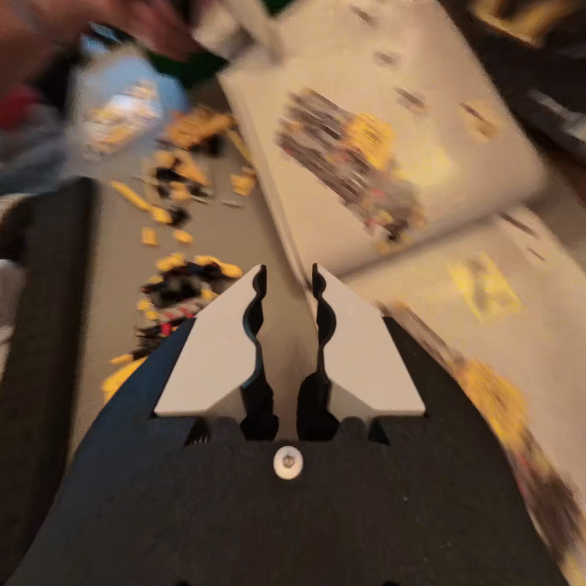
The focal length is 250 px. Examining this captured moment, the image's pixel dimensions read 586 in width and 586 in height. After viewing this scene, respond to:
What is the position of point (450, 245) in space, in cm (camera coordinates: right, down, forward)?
(13.0, -3.9, 20.4)

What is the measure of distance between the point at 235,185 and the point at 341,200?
150mm

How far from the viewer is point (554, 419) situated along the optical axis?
6.08 inches

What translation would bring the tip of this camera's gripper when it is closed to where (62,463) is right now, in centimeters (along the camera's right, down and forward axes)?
(-22.4, 18.1, 8.7)

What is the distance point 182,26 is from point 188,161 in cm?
12.3

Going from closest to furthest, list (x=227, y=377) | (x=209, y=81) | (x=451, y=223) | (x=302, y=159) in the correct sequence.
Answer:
(x=227, y=377) < (x=451, y=223) < (x=302, y=159) < (x=209, y=81)

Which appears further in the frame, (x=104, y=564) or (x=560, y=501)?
(x=560, y=501)

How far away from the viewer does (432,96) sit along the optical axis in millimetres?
193

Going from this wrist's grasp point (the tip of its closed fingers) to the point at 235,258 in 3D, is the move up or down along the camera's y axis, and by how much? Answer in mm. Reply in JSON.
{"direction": "up", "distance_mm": 22}

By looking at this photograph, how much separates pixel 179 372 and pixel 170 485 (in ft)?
0.103

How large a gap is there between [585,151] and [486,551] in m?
0.287

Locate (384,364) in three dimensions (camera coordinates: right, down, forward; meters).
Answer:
(0.028, 0.022, 0.075)

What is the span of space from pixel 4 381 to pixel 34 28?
366mm

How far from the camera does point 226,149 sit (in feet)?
1.054

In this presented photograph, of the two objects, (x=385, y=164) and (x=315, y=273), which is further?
(x=385, y=164)

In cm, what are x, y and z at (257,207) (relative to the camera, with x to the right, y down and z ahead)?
(-4.0, -9.6, 27.8)

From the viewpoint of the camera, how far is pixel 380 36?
20.7cm

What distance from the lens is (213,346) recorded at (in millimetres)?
81

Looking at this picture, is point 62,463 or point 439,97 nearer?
point 439,97

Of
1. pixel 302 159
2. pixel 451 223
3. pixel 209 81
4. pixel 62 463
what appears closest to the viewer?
pixel 451 223

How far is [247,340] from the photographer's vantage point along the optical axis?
0.275 feet

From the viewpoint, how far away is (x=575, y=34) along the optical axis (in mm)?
167

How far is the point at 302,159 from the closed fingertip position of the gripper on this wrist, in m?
0.123

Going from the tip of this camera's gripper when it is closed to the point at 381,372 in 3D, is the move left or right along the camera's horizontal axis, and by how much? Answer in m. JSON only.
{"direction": "right", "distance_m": 0.027}

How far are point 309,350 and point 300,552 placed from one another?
0.175 m

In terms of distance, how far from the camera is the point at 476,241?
0.199 meters

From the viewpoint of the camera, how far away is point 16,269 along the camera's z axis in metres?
0.346
